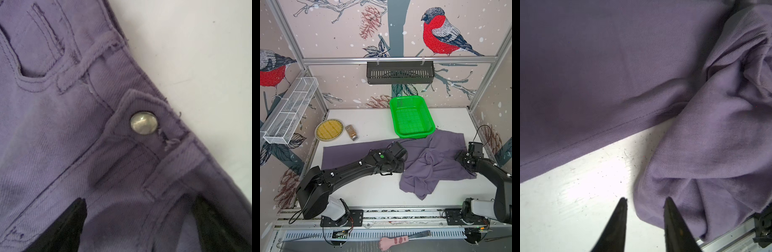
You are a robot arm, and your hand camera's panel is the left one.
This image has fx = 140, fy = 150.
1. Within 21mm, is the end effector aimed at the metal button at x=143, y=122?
no
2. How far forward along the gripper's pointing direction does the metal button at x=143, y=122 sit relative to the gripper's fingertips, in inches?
About 0.7in.
